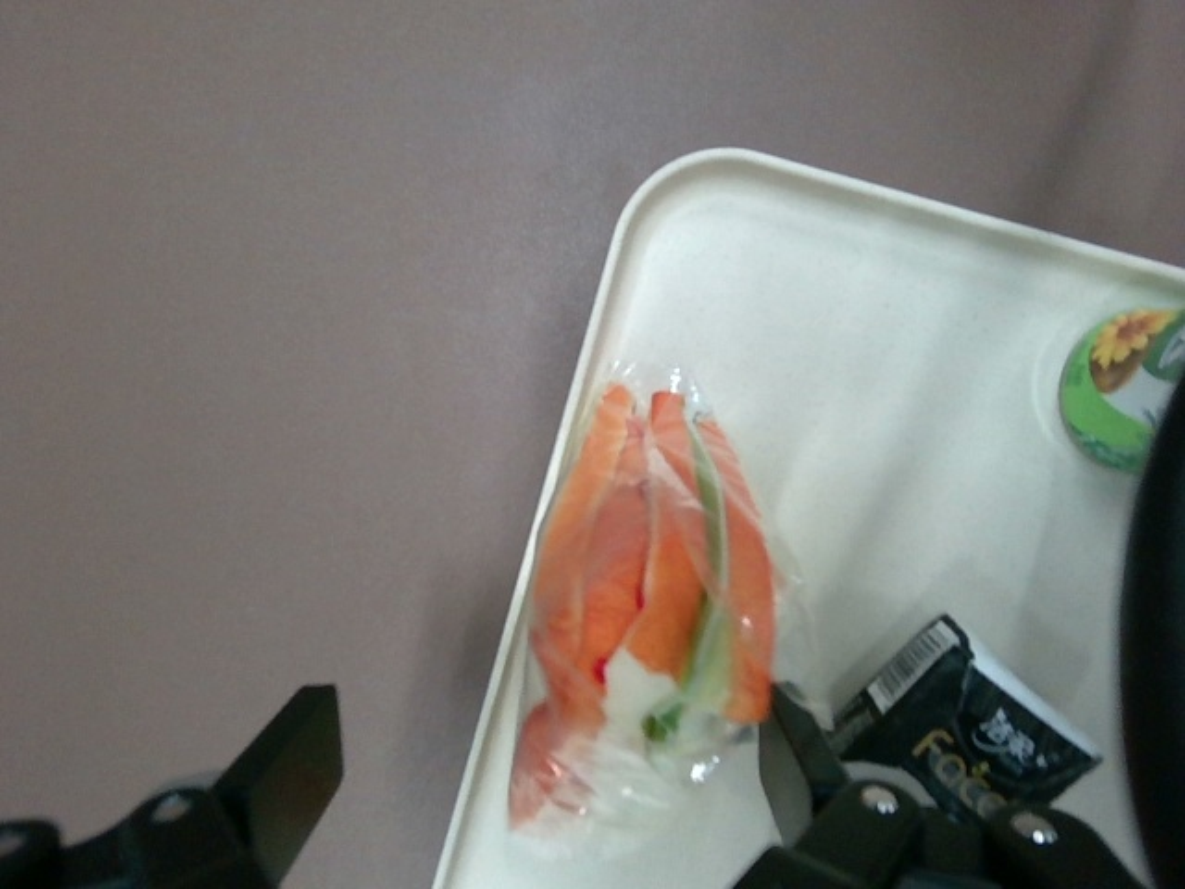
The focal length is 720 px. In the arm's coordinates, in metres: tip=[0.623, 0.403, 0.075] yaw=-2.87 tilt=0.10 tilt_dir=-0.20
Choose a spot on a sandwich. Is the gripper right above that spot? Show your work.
Sandwich: pixel (648, 602)
Spot straight below the gripper: (555, 690)
Offset right in the picture ≈ 0.021 m
Offset up in the picture ≈ 0.022 m
Picture right, in the arm's axes = (cos(yaw), sin(yaw)) = (cos(-2.87), sin(-2.87)) = (-0.963, -0.268)
Picture up, in the arm's axes = (-sin(yaw), cos(yaw)) = (0.268, -0.963)
Move = offset right * picture right + offset up * picture up = 0.021 * (-0.963, -0.268) + 0.022 * (0.268, -0.963) = (-0.014, -0.027) m
New position = tip + move = (0.623, 0.403) + (-0.014, -0.027) = (0.609, 0.376) m
Distance to move = sqrt((-0.014)^2 + (-0.027)^2) = 0.030 m
Lined up (within 0.02 m)? 0.030 >= 0.02, so no
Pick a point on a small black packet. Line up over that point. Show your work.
Small black packet: pixel (963, 713)
Spot straight below the gripper: (555, 690)
Offset right in the picture ≈ 0.107 m
Offset up in the picture ≈ -0.028 m
Picture right, in the arm's axes = (cos(yaw), sin(yaw)) = (cos(-2.87), sin(-2.87)) = (-0.963, -0.268)
Picture up, in the arm's axes = (-sin(yaw), cos(yaw)) = (0.268, -0.963)
Move = offset right * picture right + offset up * picture up = 0.107 * (-0.963, -0.268) + (-0.028) * (0.268, -0.963) = (-0.111, -0.002) m
New position = tip + move = (0.623, 0.403) + (-0.111, -0.002) = (0.512, 0.401) m
Distance to move = sqrt((-0.111)^2 + (-0.002)^2) = 0.111 m
Lined up already (within 0.02 m)? 0.111 >= 0.02, so no
